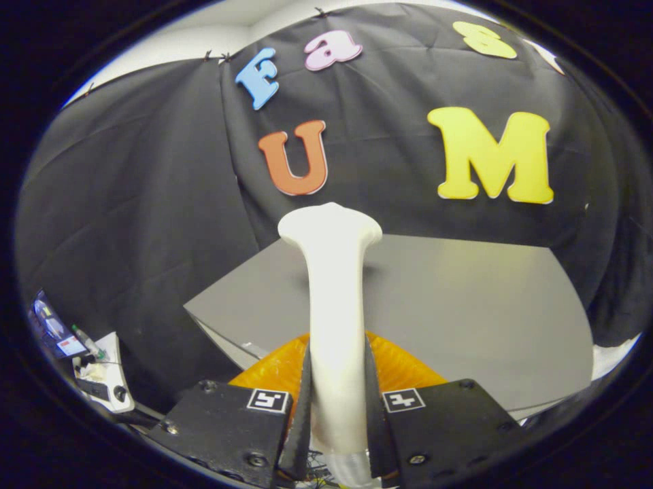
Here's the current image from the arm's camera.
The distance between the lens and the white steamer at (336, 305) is 12.5 cm.
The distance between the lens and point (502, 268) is 21.1 cm.
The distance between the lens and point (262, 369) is 9.1 cm.
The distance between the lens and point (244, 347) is 17.3 cm.
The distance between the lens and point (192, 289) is 76.2 cm.
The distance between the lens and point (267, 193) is 85.0 cm.
